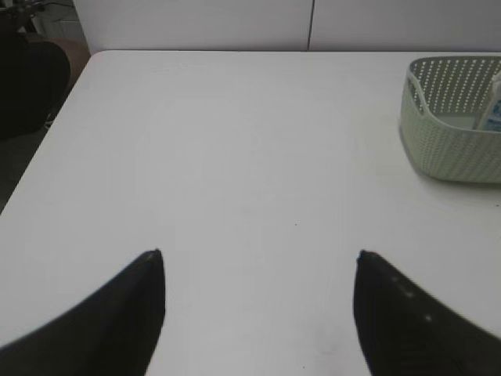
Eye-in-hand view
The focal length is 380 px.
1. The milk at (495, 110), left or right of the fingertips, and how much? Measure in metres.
Right: 0.273 m.
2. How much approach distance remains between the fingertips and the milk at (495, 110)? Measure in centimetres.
Approximately 34.1 cm.
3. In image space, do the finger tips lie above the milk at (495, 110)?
No.
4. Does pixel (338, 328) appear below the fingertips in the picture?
Yes.
